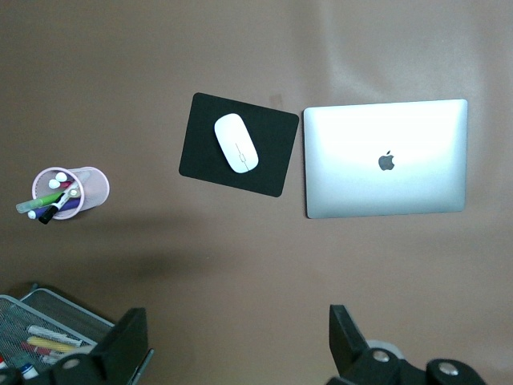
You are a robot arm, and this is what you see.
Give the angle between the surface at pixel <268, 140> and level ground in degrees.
0 degrees
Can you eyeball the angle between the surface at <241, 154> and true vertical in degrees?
82 degrees
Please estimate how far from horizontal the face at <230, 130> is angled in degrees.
14 degrees
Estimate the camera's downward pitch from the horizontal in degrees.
83 degrees
